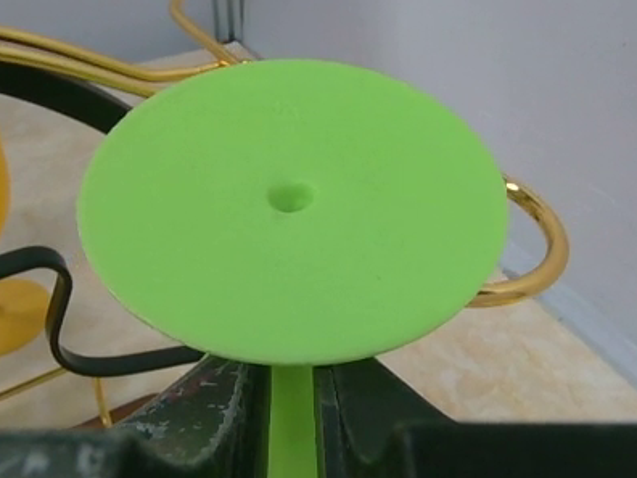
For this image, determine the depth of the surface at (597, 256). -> Roughly 45.4 centimeters.
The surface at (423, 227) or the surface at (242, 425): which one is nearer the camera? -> The surface at (242, 425).
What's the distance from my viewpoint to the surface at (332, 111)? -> Roughly 12.7 centimeters.
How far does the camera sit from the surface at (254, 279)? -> Roughly 9.9 centimeters.
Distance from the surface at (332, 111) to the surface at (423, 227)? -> Roughly 3.4 centimeters.
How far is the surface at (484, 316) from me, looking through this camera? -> Roughly 46.3 centimeters.
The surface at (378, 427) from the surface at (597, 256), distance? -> Roughly 42.2 centimeters.
